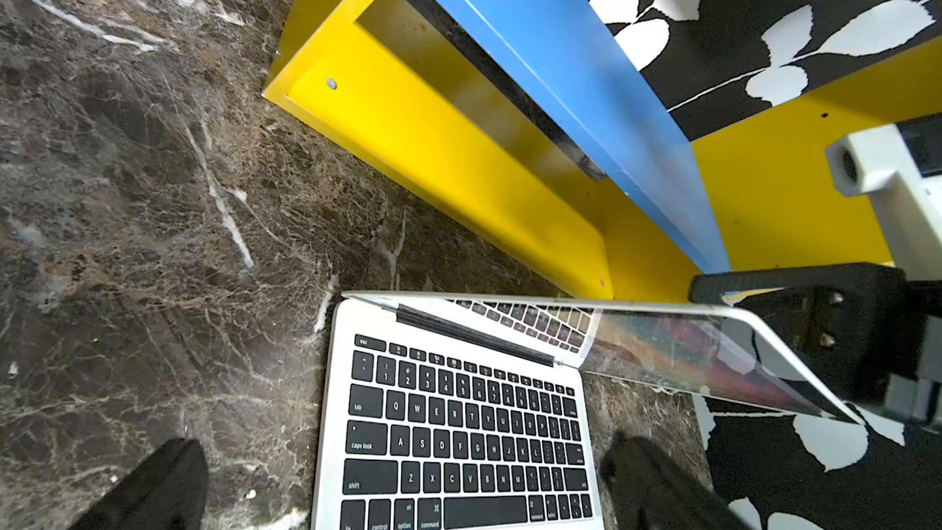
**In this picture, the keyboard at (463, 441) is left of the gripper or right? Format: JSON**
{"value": "right"}

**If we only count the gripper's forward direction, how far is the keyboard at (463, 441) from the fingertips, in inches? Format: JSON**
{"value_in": 5.8}

